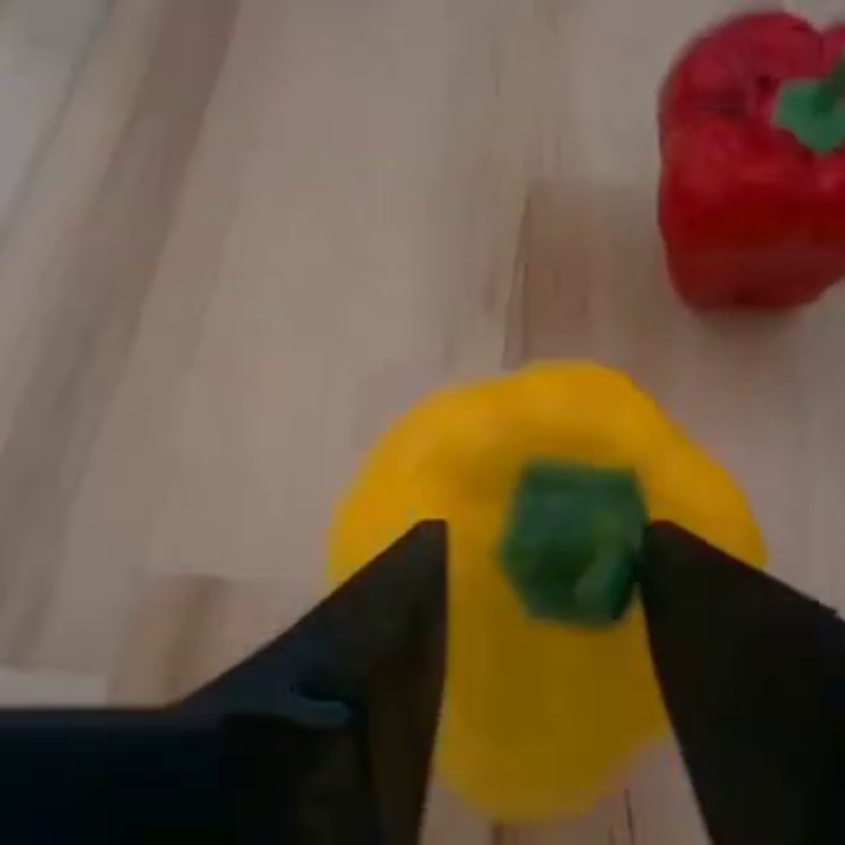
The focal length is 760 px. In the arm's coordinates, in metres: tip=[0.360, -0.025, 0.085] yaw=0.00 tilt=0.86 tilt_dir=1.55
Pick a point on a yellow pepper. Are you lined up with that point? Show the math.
Yellow pepper: pixel (538, 585)
Going straight down, the gripper lands at: (556, 562)
Offset right in the picture ≈ -0.002 m
Offset up in the picture ≈ -0.003 m
Picture right, in the arm's axes = (cos(yaw), sin(yaw)) = (cos(0.00), sin(0.00)) = (1.000, 0.000)
Picture up, in the arm's axes = (-sin(yaw), cos(yaw)) = (0.000, 1.000)
Move = offset right · picture right + offset up · picture up = -0.002 · (1.000, 0.000) + (-0.003) · (0.000, 1.000) = (-0.002, -0.003) m
Target = tip + move = (0.360, -0.025) + (-0.002, -0.003) = (0.358, -0.028) m
Distance to move = √((-0.002)² + (-0.003)²) = 0.004 m
Lined up (within 0.02 m)? 0.004 < 0.02, so yes
